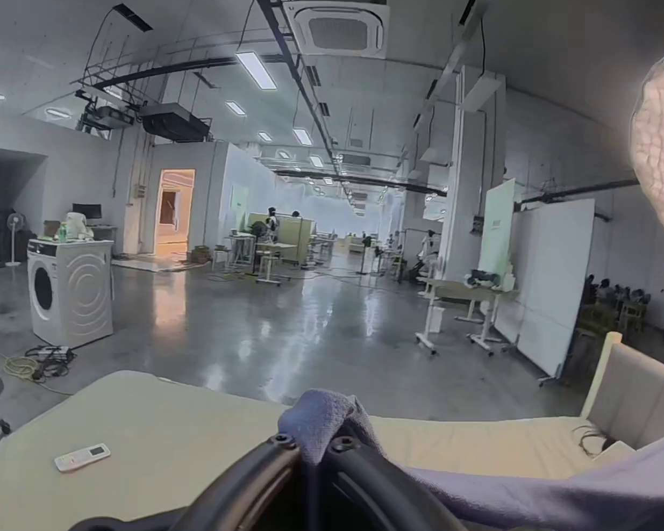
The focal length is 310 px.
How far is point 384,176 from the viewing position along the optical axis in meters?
7.448

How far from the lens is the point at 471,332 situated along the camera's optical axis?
387.6 cm

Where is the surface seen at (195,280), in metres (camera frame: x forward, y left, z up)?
(5.089, 2.429, -0.235)

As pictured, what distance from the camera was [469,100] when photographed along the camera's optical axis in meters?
4.351

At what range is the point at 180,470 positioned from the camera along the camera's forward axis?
567 millimetres

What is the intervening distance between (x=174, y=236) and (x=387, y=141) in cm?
583.5

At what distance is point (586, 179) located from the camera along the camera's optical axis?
5.749 metres

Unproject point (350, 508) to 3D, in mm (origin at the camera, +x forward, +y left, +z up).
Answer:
(68, -5, -69)

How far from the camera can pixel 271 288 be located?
5.193m

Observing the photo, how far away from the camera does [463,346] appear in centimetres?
329.7

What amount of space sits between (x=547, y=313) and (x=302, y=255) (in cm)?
505.7

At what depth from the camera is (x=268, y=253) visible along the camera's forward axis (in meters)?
5.962

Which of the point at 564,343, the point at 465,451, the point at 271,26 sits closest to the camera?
the point at 465,451

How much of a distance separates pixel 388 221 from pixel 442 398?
5.575m

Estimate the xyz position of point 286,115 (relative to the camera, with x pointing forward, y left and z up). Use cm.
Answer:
(689.9, 108.4, 368.5)

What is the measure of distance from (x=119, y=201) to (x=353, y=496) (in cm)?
784.7

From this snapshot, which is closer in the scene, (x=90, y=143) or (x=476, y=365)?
(x=476, y=365)

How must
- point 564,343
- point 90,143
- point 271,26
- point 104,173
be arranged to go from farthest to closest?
point 104,173 → point 90,143 → point 271,26 → point 564,343

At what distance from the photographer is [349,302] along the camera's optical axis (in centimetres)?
484.6

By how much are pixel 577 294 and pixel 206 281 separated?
525.8 centimetres

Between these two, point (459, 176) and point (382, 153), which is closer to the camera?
point (459, 176)

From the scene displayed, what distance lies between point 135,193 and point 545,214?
26.008 feet

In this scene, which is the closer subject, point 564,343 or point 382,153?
point 564,343
